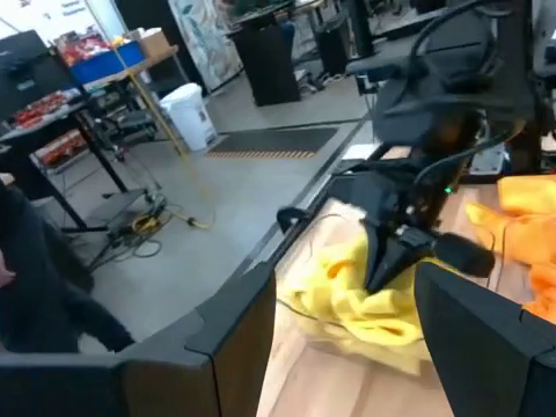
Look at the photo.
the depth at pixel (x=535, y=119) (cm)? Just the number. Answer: 52.7
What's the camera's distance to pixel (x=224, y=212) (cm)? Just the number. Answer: 290.8
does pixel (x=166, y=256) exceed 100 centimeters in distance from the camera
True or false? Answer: True.
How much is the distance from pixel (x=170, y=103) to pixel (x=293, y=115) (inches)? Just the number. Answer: 51.1
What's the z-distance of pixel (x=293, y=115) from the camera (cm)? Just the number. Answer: 415.5
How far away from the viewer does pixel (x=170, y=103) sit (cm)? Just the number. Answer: 405.1
